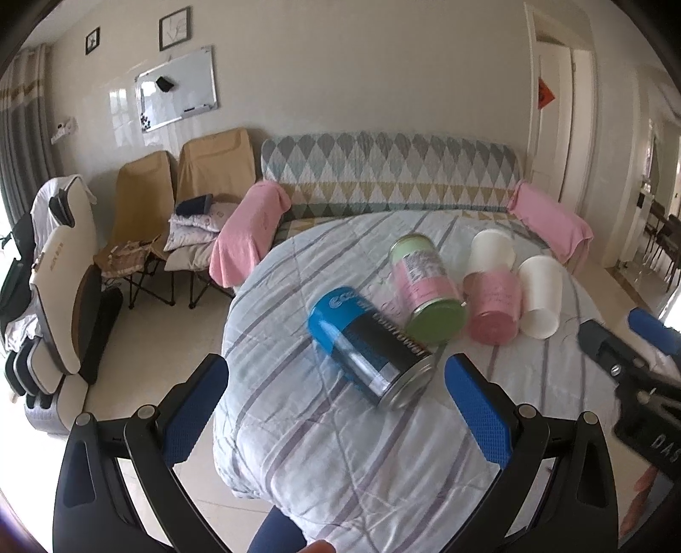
1. Let me know whether the spot at pixel (403, 95) is farther from the camera than 200 centimeters. (yes/no)
no
2. Give me the depth of the spot at pixel (245, 161). Give it in centimeters. A rough figure will do. Tell me briefly.
Depth: 129 centimeters.
3. Which of the two, the spot at pixel (368, 408) or the spot at pixel (464, 145), is further from the camera? Tell me briefly.
Looks like the spot at pixel (464, 145).
4. distance camera the spot at pixel (384, 336)
Give it in centimeters. A rough figure will do. Tell me briefly.
Roughly 20 centimeters from the viewpoint.
5. which one is more distant the spot at pixel (327, 388) or the spot at pixel (269, 245)
Tell me briefly.
The spot at pixel (269, 245) is the farther one.
6. how far apart the spot at pixel (403, 95) and the spot at pixel (464, 145)
Give it in centimeters. A rough figure will do. Tell me briefly.
approx 46 centimeters
